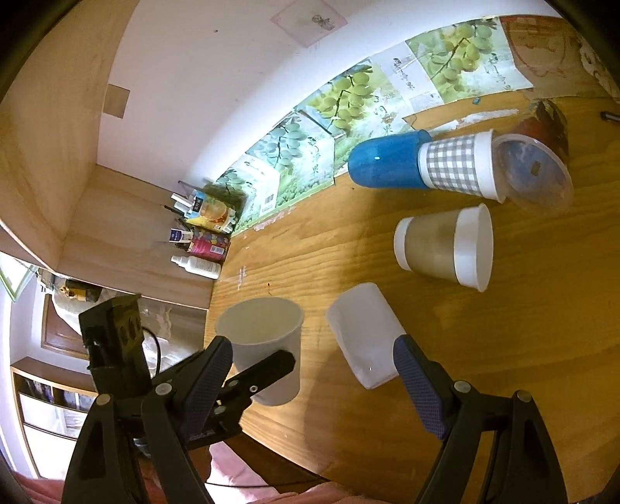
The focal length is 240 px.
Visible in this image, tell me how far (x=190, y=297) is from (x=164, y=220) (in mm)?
216

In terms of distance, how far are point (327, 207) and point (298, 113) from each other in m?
0.17

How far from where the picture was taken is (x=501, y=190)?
160mm

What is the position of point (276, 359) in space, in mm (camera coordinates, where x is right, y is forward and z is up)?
(-26, 157, -59)

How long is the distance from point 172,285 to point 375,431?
0.55 m

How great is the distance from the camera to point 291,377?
190 millimetres

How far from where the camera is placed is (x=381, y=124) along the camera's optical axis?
32.1 cm

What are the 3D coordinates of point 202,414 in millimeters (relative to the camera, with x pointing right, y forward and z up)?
(-43, 74, -55)

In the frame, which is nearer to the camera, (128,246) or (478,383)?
(478,383)

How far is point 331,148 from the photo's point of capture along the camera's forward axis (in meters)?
0.39

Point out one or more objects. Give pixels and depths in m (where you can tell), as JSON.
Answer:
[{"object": "blue cup", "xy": [388, 159], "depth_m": 0.234}, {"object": "grey checked cup", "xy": [459, 164], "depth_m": 0.169}, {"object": "clear plastic lid", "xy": [535, 170]}, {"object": "translucent white cup", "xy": [366, 333], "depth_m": 0.206}]

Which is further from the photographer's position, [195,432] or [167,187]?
[167,187]

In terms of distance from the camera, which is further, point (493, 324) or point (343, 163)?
point (343, 163)

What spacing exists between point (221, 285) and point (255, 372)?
0.47 meters

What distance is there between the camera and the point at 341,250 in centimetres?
32.2

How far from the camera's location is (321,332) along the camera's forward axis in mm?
312

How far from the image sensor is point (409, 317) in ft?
0.76

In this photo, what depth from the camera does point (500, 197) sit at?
16.1cm
